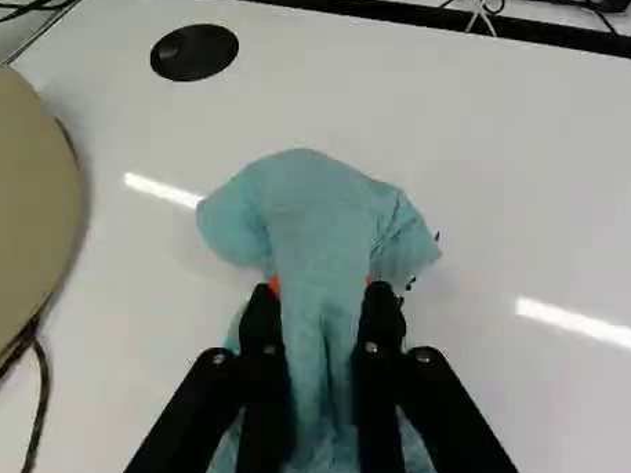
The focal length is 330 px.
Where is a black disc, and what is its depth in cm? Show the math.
Location: (192, 53)
Opposite edges: (151, 52), (236, 52)
Apparent size = 236 - 151 = 85 px
Real size ≈ 8.6 cm
Depth = focal length · real size / apparent size = 330 · 8.6 / 85 = 33.4 cm
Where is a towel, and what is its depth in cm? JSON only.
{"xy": [300, 217], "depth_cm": 15.5}
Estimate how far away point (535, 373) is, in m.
0.178
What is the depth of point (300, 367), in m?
0.117
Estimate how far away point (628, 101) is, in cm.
26.8
